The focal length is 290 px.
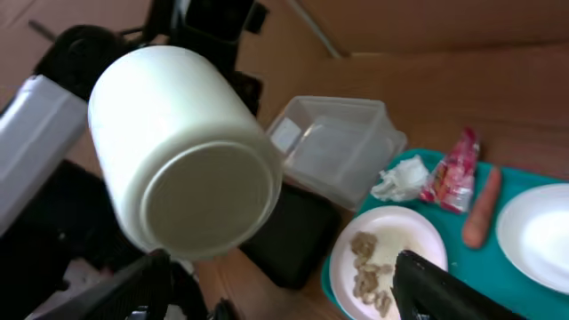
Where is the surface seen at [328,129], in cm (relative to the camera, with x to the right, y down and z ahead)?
(12.3, -7.8, 76.4)

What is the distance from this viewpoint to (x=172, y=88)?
0.111m

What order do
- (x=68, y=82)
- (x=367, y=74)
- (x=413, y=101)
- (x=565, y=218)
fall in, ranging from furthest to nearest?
(x=367, y=74) > (x=413, y=101) > (x=565, y=218) > (x=68, y=82)

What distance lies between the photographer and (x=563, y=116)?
0.406 m

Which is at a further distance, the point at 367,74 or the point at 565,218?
the point at 367,74

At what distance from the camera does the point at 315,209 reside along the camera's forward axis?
0.629m

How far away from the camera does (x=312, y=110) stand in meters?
0.774

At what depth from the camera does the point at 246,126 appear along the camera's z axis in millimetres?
106

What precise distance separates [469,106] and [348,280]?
0.378 m

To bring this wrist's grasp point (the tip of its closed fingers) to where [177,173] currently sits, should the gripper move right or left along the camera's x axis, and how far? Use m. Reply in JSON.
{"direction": "left", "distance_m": 0.036}

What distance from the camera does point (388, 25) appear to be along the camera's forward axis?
0.708 meters

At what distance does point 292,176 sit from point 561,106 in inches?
20.29

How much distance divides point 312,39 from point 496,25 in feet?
2.031

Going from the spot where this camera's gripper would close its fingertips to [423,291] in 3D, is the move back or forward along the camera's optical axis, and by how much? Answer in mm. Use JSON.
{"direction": "back", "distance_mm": 19}

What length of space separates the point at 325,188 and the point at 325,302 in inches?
7.85

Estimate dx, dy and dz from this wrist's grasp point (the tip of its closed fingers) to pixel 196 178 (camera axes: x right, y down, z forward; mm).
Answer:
(-31, -28, 11)

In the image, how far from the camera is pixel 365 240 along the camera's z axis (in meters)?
0.484

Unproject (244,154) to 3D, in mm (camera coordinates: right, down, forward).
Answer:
(-14, -2, 108)

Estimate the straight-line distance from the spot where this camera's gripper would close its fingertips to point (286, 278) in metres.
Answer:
0.517

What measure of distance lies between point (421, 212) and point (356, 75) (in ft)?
1.633

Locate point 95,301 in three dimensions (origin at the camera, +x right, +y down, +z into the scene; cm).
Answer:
(-3.9, 3.0, 6.0)

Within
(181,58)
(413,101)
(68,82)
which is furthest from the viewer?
(413,101)

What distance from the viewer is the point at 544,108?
430 millimetres

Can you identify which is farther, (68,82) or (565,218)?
(565,218)

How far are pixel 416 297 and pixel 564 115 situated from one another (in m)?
0.499

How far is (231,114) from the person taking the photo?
4.22 inches

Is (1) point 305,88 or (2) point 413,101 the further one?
(1) point 305,88
